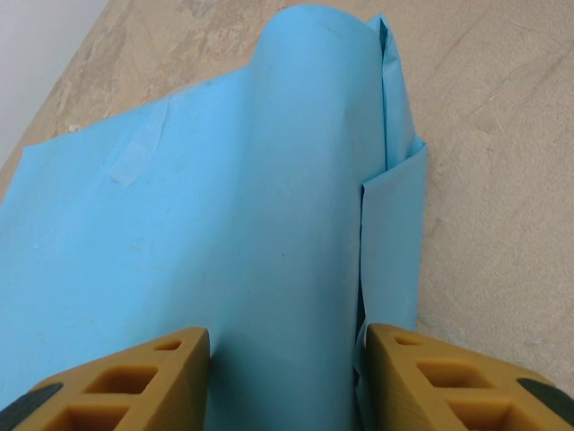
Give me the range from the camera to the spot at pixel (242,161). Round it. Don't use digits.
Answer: ten centimetres
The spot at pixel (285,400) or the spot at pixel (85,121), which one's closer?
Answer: the spot at pixel (285,400)
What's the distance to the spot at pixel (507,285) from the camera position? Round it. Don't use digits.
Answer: twelve centimetres
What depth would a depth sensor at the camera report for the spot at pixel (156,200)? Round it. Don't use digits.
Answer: thirteen centimetres
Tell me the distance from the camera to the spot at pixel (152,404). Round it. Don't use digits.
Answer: six centimetres
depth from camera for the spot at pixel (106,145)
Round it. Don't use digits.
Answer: sixteen centimetres
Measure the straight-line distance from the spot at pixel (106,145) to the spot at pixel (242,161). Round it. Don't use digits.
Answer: nine centimetres
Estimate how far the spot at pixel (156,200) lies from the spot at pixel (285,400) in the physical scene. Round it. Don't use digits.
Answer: eight centimetres
